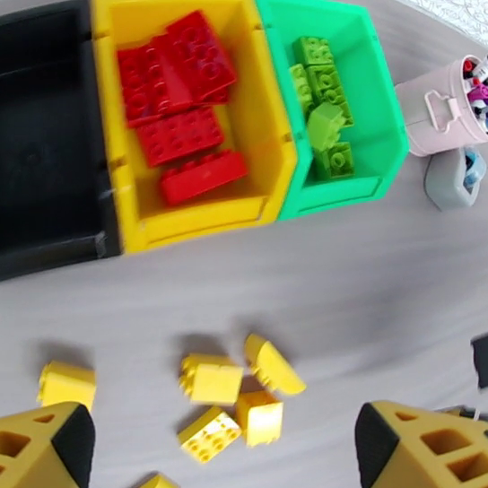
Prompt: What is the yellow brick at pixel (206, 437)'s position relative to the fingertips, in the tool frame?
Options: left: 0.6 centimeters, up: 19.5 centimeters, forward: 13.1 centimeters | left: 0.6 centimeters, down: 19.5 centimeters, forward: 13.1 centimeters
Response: left: 0.6 centimeters, down: 19.5 centimeters, forward: 13.1 centimeters

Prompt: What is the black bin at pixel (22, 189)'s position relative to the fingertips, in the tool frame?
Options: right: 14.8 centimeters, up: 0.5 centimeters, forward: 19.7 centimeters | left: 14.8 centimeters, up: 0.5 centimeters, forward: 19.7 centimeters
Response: left: 14.8 centimeters, up: 0.5 centimeters, forward: 19.7 centimeters

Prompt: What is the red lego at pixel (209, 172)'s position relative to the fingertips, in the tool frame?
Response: Left: 0.3 centimeters, up: 0.8 centimeters, forward: 21.3 centimeters

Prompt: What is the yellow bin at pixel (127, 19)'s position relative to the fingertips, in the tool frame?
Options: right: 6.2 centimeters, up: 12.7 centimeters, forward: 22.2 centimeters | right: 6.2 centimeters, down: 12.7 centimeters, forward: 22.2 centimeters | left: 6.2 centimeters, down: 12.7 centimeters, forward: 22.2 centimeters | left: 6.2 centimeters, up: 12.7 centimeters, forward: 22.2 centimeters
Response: left: 6.2 centimeters, up: 12.7 centimeters, forward: 22.2 centimeters

